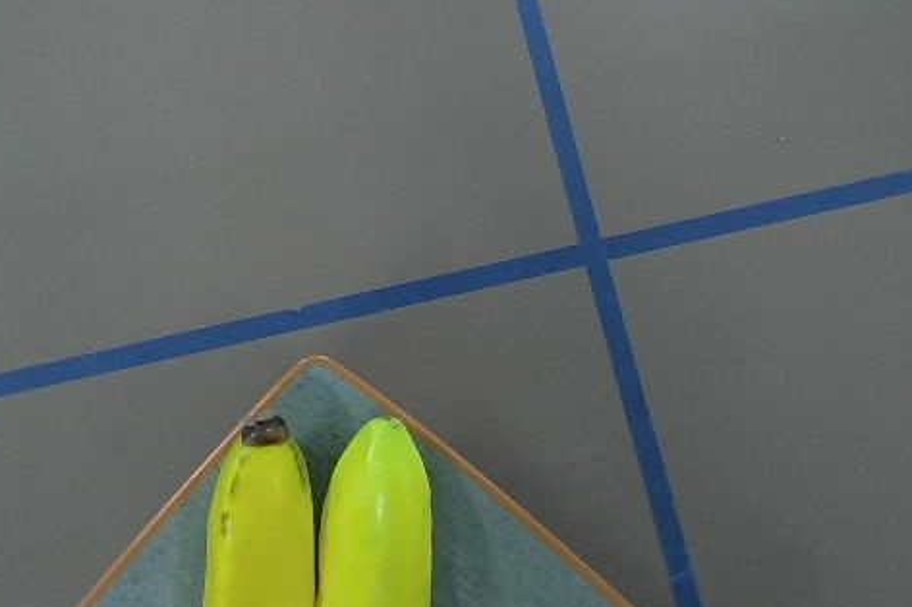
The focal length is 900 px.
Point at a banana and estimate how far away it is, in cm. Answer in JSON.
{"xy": [373, 604], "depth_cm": 30.4}
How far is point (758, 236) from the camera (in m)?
0.40
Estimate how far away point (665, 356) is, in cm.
39.3
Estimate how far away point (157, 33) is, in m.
0.43
